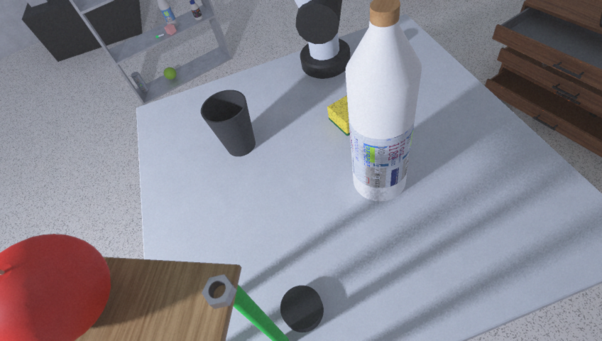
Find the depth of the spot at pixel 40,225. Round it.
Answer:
Roughly 70 inches
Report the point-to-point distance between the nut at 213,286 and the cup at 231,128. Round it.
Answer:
Roughly 15 inches
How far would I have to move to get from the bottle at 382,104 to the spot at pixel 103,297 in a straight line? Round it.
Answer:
Roughly 13 inches
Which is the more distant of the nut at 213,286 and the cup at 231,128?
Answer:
The cup
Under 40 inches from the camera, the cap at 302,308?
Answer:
Yes
